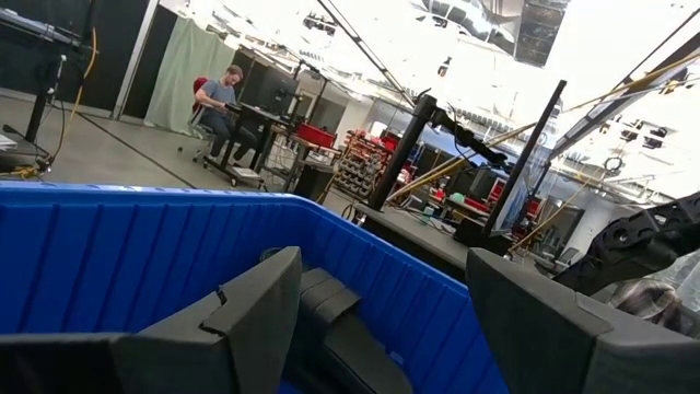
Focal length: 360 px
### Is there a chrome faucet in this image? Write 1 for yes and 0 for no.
0

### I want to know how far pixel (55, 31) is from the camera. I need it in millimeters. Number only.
2005

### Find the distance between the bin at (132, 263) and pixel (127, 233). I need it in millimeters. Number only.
36

